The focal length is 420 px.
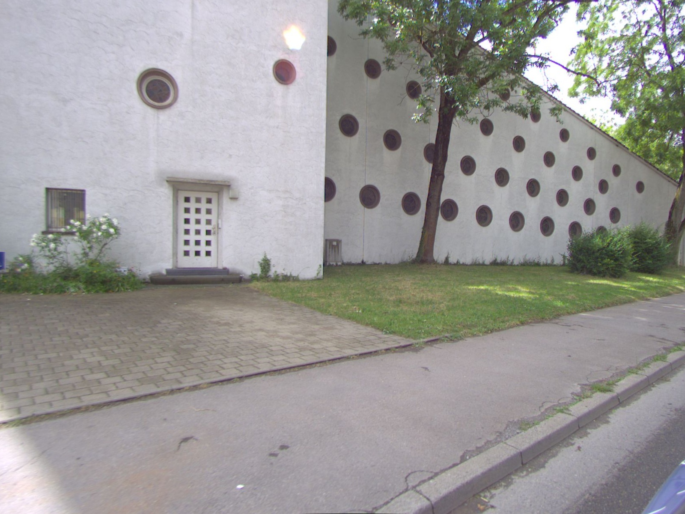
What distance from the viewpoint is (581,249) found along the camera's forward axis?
16803mm

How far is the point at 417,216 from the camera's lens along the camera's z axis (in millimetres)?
18890

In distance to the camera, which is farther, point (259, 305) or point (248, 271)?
point (248, 271)

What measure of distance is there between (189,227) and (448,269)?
925 cm

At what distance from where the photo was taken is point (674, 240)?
847 inches

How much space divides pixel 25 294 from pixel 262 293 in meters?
4.55

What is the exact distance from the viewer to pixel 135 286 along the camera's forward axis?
1014cm

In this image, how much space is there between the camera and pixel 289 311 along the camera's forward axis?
7.87m

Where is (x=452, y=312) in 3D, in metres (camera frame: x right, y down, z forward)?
(2.08, 1.00, 7.95)

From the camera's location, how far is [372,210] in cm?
1811

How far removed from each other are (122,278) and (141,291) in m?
1.38

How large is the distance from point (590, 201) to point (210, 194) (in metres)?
20.3

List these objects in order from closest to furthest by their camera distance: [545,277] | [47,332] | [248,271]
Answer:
[47,332] → [248,271] → [545,277]

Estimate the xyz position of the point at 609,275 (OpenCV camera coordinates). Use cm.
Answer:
(1032, 67, 1615)

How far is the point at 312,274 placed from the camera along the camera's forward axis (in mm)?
12672

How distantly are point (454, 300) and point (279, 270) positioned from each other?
5.28 m

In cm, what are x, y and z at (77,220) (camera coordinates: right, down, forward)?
(-661, -88, 1078)

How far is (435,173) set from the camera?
1677 centimetres

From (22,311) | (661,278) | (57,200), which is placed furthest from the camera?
(661,278)

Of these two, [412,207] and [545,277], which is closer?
[545,277]

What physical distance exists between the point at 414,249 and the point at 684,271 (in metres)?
12.8

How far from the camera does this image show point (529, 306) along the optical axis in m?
8.74
